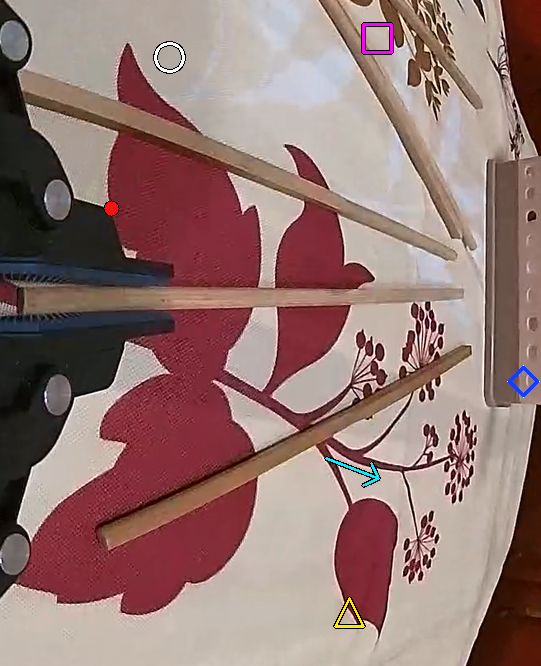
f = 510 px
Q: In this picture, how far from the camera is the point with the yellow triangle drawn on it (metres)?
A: 0.208 m.
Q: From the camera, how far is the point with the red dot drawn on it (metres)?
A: 0.125 m.
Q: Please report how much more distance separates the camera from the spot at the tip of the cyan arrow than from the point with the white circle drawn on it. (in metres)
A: 0.087 m.
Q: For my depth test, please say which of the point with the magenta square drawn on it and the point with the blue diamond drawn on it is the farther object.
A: The point with the blue diamond drawn on it.
